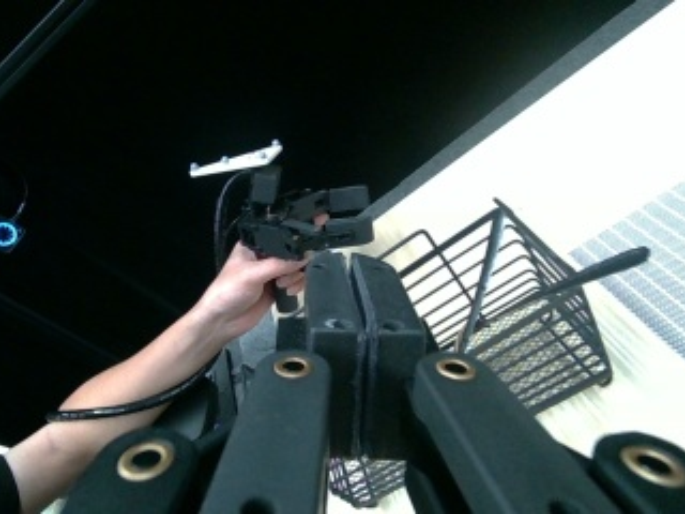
Question: What's the camera depth reading for the surface at <290, 73> in m? Digits only.
Answer: 1.024

Question: Estimate the true distance between the surface at <290, 73> and the surface at <679, 420>. In m, please. Digits only.
Answer: 0.938

Question: Okay, the surface at <257, 84> versus the surface at <444, 191>: which one's closer to the camera?
Answer: surface at <444, 191>

Question: Which is closer to the camera if you compare the surface at <679, 420> and the surface at <405, 103>?
Answer: surface at <679, 420>

Question: Based on this photo, what's the distance between the surface at <3, 63> and the surface at <444, 191> in m? Digits only.
Answer: 0.797

Question: As seen in the photo, which lies farther from the camera: the surface at <69, 155> or the surface at <3, 63>?
Answer: surface at <69, 155>

